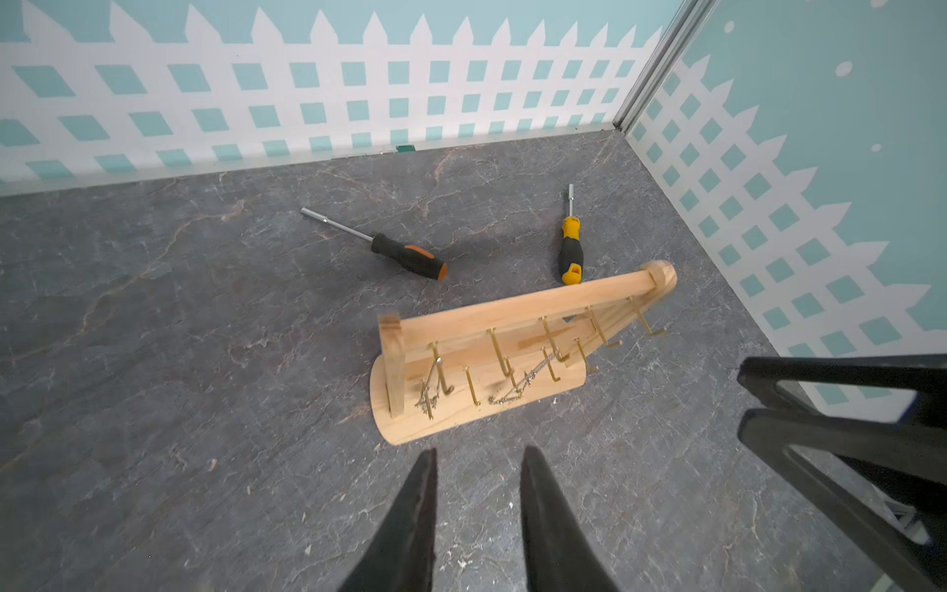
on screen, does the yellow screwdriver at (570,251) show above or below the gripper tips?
above
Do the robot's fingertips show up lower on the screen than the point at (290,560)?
no
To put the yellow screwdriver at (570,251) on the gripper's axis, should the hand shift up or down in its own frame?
down
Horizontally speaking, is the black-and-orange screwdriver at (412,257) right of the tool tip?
no
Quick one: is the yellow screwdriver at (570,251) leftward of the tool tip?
no
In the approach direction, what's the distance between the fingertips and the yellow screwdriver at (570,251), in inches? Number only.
15.0
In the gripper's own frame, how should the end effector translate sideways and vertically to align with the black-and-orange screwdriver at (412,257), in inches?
left by 3.1, down by 2.5
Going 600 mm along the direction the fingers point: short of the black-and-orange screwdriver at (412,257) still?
no
